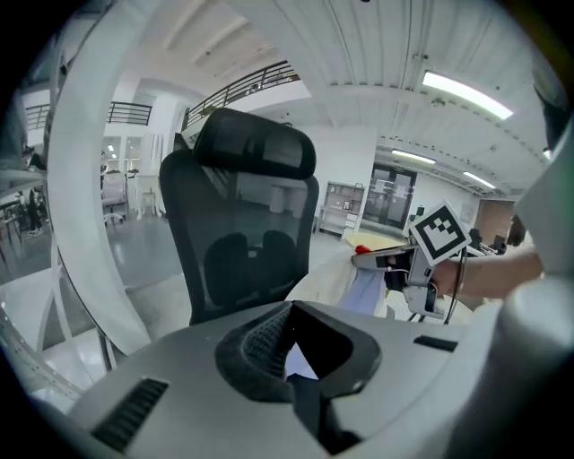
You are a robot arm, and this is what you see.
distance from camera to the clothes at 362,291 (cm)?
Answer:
approx. 21.8 centimetres
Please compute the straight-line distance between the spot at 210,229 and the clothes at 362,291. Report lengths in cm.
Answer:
approx. 38.0 centimetres
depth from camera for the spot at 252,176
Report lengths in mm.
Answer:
approx. 369 millimetres
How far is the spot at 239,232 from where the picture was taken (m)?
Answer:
approx. 0.379 metres
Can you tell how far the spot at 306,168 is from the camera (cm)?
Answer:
approx. 41.8 centimetres
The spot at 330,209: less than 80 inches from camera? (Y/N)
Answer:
N
